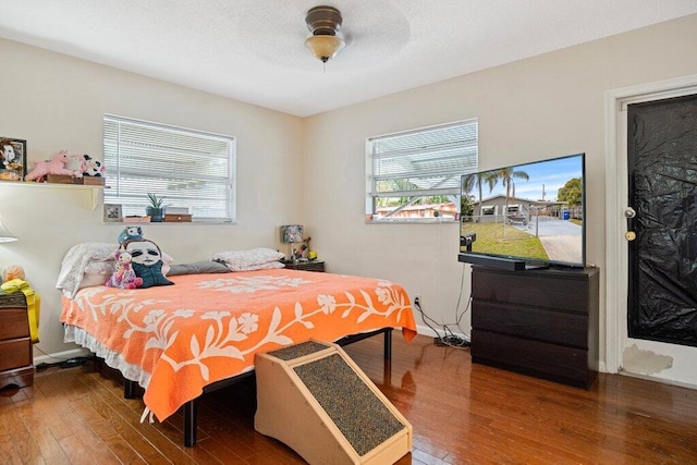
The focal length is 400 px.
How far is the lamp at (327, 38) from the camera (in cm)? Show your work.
Edge pixels: (324, 5), (325, 64)
Actual span ~ 36.6 cm
Apparent span = sqrt((325 - 324)**2 + (64 - 5)**2) = 59 px
Distance = focal length * actual span / apparent span = 400 * 36.6 / 59 = 248.1 cm
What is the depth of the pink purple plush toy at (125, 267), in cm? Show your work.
Edge pixels: (123, 249), (123, 289)
Actual span ~ 28.1 cm
Apparent span = 289 - 249 = 40 px
Distance = focal length * actual span / apparent span = 400 * 28.1 / 40 = 281.0 cm
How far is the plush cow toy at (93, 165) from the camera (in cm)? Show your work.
Edge pixels: (88, 154), (88, 176)
Actual span ~ 17.5 cm
Apparent span = 176 - 154 = 22 px
Distance = focal length * actual span / apparent span = 400 * 17.5 / 22 = 318.2 cm
